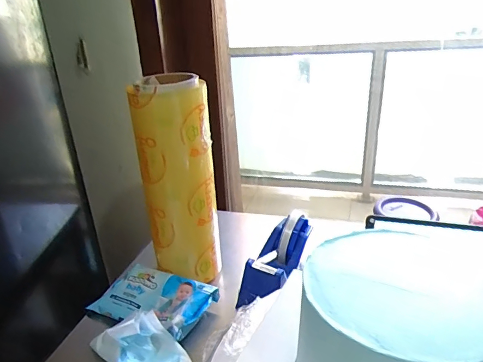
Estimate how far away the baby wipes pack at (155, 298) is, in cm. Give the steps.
Edges: (86, 308), (219, 295)
Real size ≈ 19.6 cm
Size in the image = √((219 - 86)² + (308 - 295)²) = 134 px
Focal length ≈ 410 px
Distance from the camera = focal length · real size / size in the image = 410 · 19.6 / 134 = 60.0 cm
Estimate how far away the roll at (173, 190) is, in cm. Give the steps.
Edges: (165, 73), (184, 277)
Real size ≈ 30.8 cm
Size in the image = √((184 - 165)² + (277 - 73)²) = 205 px
Distance from the camera = focal length · real size / size in the image = 410 · 30.8 / 205 = 61.6 cm
